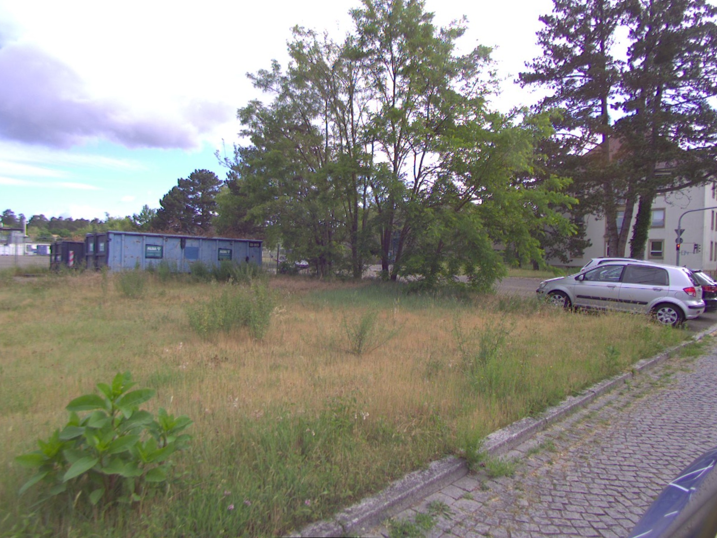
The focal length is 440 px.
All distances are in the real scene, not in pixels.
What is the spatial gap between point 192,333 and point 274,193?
9.84 meters

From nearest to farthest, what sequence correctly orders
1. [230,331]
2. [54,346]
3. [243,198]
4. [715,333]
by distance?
[54,346]
[230,331]
[715,333]
[243,198]

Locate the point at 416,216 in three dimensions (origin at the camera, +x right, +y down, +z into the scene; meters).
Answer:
(1.65, -1.45, 12.91)

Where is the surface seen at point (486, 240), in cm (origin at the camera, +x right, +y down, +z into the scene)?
(391, -84, 1396)

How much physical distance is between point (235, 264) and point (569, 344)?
38.2ft

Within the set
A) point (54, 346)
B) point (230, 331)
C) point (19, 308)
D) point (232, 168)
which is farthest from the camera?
point (232, 168)

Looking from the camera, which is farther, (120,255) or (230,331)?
(120,255)

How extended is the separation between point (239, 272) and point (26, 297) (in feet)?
21.3

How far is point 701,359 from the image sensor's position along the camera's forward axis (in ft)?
25.4

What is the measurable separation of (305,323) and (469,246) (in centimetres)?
558

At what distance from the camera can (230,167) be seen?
61.6ft

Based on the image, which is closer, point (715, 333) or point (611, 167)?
point (715, 333)

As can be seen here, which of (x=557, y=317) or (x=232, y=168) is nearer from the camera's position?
(x=557, y=317)

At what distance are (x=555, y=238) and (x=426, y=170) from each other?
4318 cm

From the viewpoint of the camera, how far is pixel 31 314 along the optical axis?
829 cm

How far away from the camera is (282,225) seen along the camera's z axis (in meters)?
15.0

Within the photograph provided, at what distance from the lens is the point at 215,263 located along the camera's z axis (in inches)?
703

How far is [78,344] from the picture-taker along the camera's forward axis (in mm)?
6431

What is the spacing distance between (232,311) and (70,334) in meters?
2.66

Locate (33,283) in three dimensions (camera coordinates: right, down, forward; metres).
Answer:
(-8.90, 0.37, 11.58)

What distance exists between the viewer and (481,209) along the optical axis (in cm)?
1352

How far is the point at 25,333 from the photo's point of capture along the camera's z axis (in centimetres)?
702

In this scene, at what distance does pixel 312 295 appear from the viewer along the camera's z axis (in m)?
12.1
